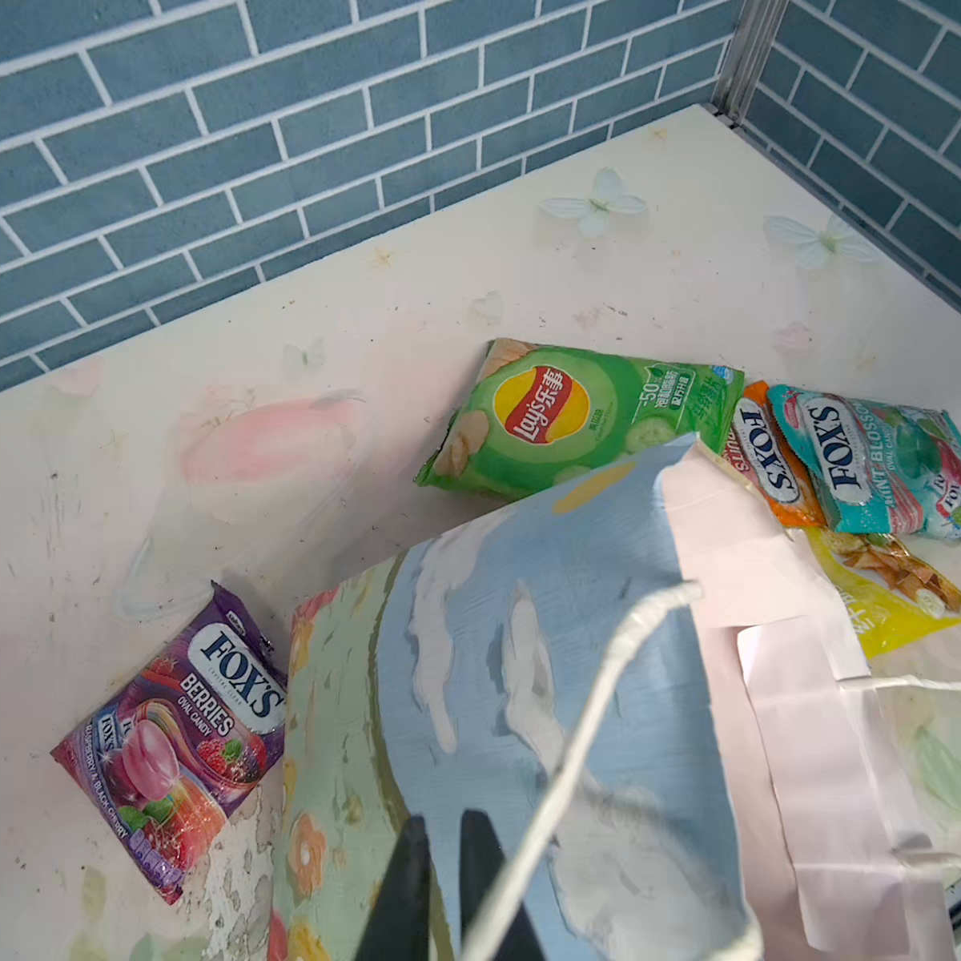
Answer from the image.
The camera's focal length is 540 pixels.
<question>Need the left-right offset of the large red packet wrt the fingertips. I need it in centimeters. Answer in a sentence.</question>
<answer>I'd say 17.8 cm left.</answer>
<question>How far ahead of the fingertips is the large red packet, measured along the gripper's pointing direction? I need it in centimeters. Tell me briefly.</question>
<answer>19.9 cm forward.</answer>
